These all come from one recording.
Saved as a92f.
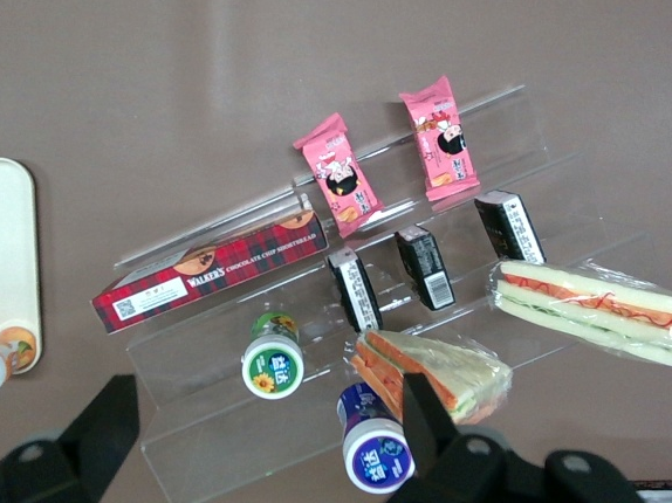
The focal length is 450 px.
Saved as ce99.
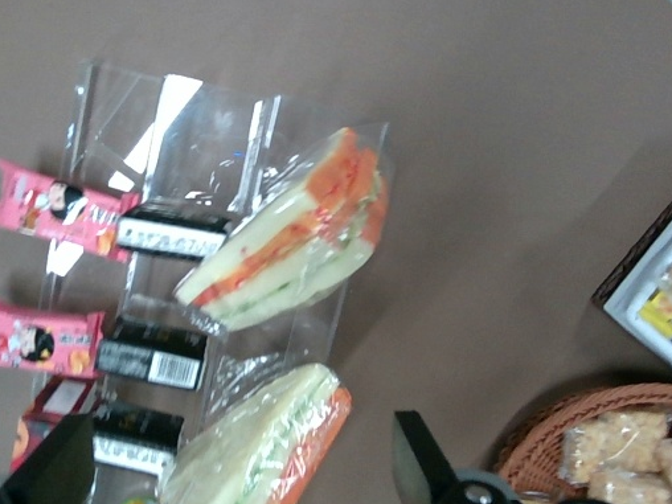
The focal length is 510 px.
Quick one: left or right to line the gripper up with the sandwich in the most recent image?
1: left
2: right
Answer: 1: left
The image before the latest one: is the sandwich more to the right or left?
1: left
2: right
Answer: 2: right
